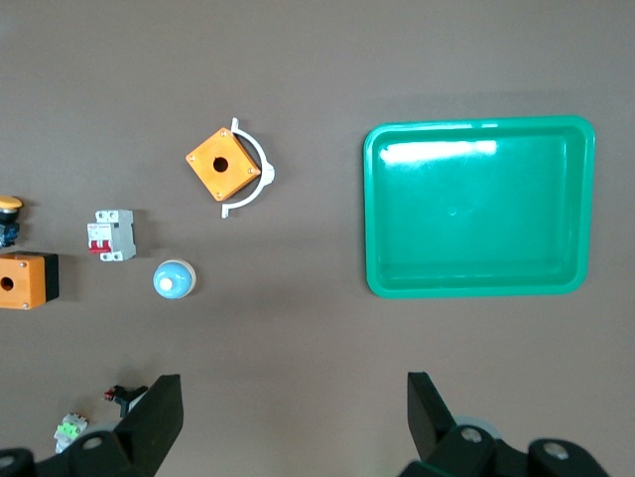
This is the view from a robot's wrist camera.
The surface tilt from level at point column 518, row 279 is 47 deg.
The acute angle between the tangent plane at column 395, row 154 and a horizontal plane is 0 deg.
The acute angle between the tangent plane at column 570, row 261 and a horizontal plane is 62 deg.
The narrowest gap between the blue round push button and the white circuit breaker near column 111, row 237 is 4.5cm.
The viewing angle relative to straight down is 9 deg.
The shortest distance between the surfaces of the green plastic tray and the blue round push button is 27.5cm.
